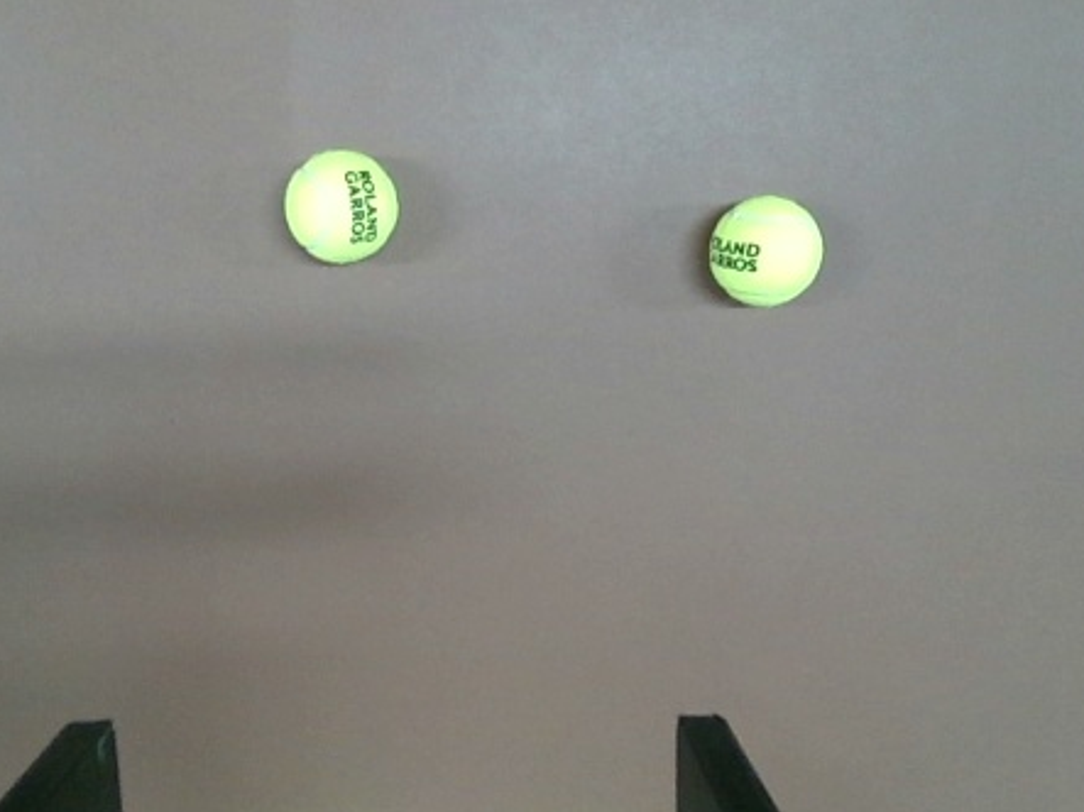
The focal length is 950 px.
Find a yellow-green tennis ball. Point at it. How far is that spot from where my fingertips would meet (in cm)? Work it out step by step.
Where the fingertips would meet: at (398, 735), depth ≈ 16.4 cm
Yellow-green tennis ball: at (343, 209), depth ≈ 56.6 cm
Ahead = object depth − fingertip depth = 56.6 − 16.4 = 40.2 cm
Right of the fingertips ≈ -5.9 cm
Down from the fingertips ≈ -16.8 cm
Total distance = √(ahead² + right² + down²) = √(40.2² + (-5.9)² + (-16.8)²) = 44.0 cm
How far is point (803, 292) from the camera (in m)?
0.63
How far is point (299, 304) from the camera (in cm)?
63.1
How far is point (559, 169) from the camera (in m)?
0.61
